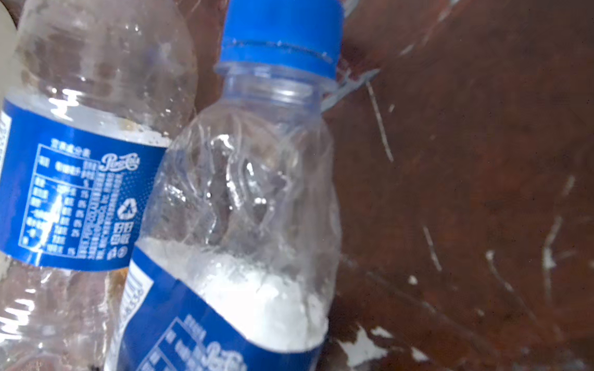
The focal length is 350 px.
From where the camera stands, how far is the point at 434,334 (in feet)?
0.317

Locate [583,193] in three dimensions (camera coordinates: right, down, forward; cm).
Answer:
(5.7, 0.2, 8.6)

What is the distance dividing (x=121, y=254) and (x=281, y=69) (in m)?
0.074

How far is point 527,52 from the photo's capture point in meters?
0.090

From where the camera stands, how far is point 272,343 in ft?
0.236

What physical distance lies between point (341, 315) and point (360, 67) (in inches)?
2.62

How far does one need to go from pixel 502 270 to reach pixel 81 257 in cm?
11.0

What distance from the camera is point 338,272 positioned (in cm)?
10.7

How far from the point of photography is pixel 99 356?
10.8 cm

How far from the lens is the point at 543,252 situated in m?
0.088

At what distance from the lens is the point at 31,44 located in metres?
0.088

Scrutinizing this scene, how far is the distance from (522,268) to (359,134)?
0.047m

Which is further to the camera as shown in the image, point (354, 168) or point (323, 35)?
point (354, 168)

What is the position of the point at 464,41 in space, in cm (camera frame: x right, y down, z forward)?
(3.8, -3.2, 9.5)

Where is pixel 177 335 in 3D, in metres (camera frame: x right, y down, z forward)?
(-0.027, 0.032, 0.076)

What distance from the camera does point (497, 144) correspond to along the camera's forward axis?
92 mm

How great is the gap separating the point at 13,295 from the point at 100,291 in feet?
0.082

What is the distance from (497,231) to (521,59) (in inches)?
1.43

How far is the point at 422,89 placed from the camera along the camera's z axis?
98 mm
